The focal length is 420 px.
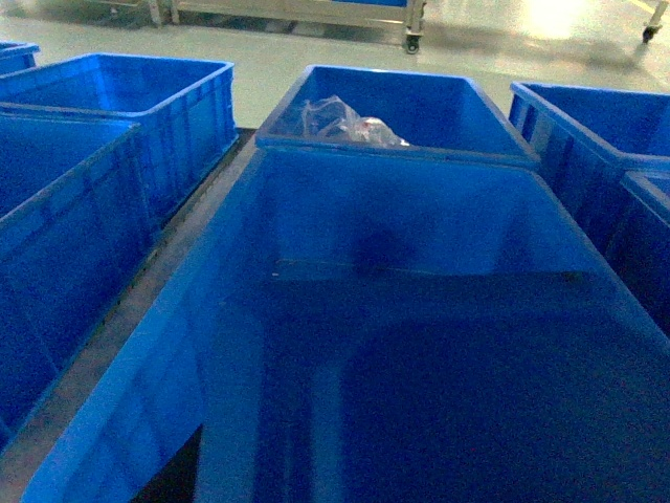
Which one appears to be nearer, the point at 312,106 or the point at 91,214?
the point at 91,214

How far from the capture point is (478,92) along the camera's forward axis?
2.597 ft

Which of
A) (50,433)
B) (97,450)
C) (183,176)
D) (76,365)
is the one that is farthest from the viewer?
(183,176)

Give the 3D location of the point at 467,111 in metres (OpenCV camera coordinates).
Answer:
(0.239, -0.292, 0.825)

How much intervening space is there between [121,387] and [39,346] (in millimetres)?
231

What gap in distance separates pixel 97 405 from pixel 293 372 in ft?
0.375

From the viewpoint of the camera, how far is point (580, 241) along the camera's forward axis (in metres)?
0.362

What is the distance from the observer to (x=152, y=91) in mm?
936

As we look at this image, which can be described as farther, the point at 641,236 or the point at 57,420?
the point at 641,236

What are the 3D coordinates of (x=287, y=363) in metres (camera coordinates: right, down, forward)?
(-0.021, 0.037, 0.151)

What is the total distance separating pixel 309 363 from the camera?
0.497 ft

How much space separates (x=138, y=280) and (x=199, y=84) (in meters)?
0.400

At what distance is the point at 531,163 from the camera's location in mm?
495

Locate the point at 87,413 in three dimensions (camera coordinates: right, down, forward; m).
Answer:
(-0.120, 0.071, 0.195)

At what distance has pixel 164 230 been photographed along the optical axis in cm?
63.1

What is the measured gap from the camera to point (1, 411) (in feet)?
1.100

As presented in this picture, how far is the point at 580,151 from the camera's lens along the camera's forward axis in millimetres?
595

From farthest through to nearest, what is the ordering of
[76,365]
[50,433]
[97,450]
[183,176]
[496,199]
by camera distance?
[183,176]
[496,199]
[76,365]
[50,433]
[97,450]

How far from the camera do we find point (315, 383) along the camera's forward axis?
0.477ft

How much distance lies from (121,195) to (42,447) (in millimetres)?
282

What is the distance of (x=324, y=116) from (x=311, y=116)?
25 millimetres

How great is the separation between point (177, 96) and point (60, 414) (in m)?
0.490
